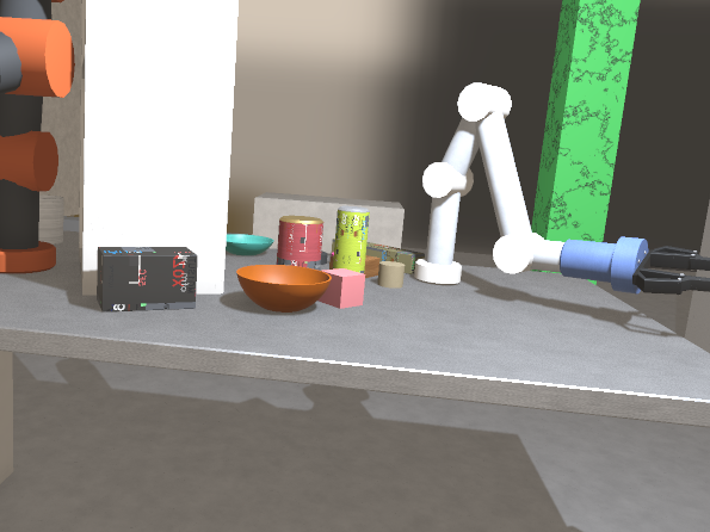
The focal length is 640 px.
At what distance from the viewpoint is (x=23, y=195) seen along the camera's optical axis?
0.96m

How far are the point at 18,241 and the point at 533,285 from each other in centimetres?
91.2

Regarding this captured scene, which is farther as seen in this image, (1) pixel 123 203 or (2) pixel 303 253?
(2) pixel 303 253

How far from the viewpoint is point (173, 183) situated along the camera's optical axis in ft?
2.94

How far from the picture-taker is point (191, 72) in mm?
876

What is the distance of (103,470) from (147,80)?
3.676ft

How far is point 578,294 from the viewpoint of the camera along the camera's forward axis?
1203 millimetres

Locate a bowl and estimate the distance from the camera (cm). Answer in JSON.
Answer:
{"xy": [283, 294], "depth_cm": 85.0}

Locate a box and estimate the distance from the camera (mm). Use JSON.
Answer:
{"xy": [146, 278], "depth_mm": 822}

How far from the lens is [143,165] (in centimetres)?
87.4

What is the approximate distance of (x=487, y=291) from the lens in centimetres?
115.2

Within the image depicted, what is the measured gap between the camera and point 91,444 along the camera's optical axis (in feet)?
5.58

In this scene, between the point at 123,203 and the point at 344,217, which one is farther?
the point at 344,217

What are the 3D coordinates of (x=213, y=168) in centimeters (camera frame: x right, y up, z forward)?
(-20.6, 14.2, 91.6)

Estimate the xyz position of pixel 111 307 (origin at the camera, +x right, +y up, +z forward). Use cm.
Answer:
(-31.6, -5.4, 80.8)

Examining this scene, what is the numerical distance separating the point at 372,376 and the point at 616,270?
448 mm

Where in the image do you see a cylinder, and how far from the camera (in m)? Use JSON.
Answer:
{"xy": [390, 274], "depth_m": 1.105}

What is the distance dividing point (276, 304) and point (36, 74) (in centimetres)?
42.4

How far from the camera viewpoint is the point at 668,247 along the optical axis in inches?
39.69

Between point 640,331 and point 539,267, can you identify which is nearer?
point 640,331
